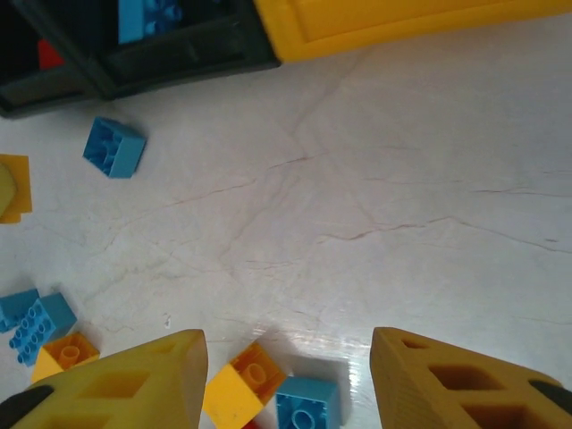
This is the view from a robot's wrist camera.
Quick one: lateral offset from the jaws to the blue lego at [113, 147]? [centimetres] Left 12.3 cm
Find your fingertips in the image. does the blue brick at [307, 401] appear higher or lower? Lower
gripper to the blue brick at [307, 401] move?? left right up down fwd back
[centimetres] Right 1.3 cm, down 11.0 cm and forward 6.4 cm
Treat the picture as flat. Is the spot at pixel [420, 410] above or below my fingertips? Below
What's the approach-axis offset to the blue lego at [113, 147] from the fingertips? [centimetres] 17.9 cm
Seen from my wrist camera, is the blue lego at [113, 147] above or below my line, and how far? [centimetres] Up 0.5 cm
